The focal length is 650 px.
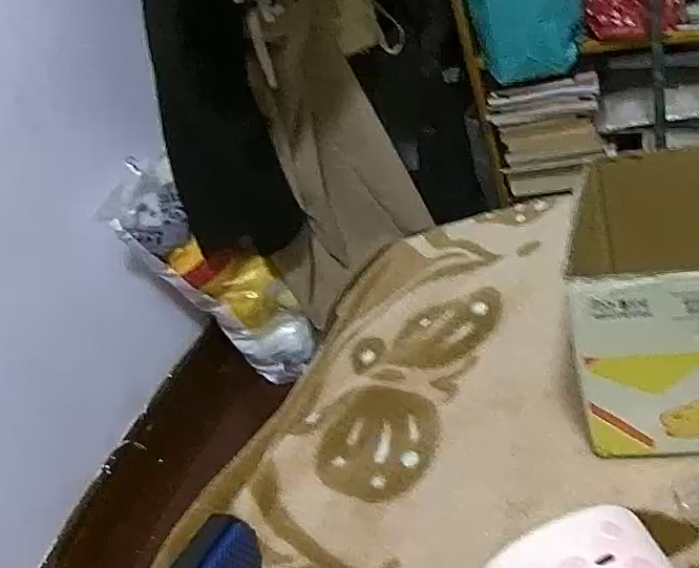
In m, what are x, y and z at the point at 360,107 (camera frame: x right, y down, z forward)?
(0.009, -0.293, 1.063)

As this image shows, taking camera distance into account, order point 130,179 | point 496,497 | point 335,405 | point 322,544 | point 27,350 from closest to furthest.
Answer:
1. point 496,497
2. point 322,544
3. point 335,405
4. point 27,350
5. point 130,179

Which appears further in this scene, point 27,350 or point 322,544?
point 27,350

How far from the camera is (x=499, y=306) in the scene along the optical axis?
466mm

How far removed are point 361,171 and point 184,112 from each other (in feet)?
1.08

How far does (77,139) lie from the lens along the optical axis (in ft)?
3.43

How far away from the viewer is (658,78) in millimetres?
858

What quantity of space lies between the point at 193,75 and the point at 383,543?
31.80 inches

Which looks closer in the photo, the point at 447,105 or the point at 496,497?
the point at 496,497

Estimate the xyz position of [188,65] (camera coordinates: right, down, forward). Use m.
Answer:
(-0.263, -0.330, 0.942)

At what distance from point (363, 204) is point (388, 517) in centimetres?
84.4

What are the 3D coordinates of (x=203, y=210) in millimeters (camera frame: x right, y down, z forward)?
(-243, -120, 1041)

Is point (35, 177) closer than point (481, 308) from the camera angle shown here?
No

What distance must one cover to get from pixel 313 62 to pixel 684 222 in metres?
0.80

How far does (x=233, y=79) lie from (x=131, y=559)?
2.702 ft

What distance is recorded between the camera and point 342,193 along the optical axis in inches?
45.05

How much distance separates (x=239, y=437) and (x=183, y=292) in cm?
28.8

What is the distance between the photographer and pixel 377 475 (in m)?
0.38

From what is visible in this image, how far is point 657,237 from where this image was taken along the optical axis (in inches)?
14.47

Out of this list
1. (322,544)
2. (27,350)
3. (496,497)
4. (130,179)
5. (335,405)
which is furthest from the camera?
(130,179)

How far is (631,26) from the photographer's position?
0.91m

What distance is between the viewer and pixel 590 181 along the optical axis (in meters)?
0.34

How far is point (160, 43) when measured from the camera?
0.95 m
